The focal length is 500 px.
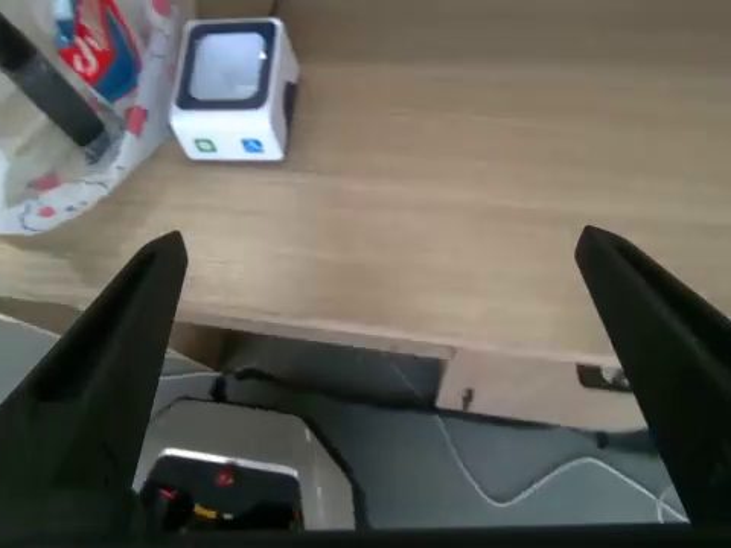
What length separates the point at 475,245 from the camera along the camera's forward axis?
0.415 meters

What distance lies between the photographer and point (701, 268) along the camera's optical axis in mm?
397

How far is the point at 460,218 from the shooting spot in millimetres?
425

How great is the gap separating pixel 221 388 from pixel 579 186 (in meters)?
0.918

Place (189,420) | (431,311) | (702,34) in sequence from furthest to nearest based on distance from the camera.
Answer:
(189,420) > (702,34) > (431,311)

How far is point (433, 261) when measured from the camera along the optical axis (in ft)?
1.356

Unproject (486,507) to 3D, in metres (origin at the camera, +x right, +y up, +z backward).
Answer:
(0.244, -0.473, -1.021)

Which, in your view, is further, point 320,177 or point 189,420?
point 189,420

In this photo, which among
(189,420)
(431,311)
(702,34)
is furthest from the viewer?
(189,420)

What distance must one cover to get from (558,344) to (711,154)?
21.6cm

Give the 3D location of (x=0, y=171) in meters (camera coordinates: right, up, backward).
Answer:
(-0.312, 0.088, -0.409)

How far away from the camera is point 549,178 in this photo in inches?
17.00

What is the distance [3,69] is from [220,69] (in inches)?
7.11

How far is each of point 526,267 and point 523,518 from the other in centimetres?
81.2

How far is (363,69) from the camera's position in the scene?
0.488 meters

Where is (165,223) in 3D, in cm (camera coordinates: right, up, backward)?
(-18.1, 4.6, -44.2)

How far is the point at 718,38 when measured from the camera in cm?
47.1

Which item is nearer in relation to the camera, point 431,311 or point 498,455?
point 431,311

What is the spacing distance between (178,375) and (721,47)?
109.0 cm

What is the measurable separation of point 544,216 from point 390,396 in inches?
29.35

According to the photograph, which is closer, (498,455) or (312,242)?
(312,242)

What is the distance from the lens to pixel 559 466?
1.055m

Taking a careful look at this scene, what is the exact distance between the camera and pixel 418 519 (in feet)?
3.344
